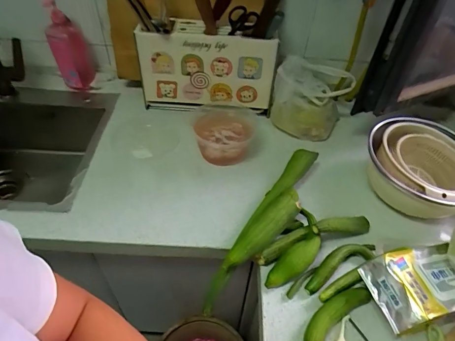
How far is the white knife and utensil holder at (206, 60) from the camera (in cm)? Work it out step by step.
Edge pixels: (138, 60), (276, 65)
True size ≈ 37.3 cm
Size in the image = √((276 − 138)² + (65 − 60)²) = 138 px
Focal length ≈ 330 px
Distance from the camera = focal length × true size / size in the image = 330 × 37.3 / 138 = 89.2 cm
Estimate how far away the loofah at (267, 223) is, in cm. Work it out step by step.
Edge pixels: (316, 152), (206, 315)
True size ≈ 37.8 cm
Size in the image = √((316 − 206)² + (315 − 152)²) = 197 px
Distance from the camera = focal length × true size / size in the image = 330 × 37.8 / 197 = 63.3 cm
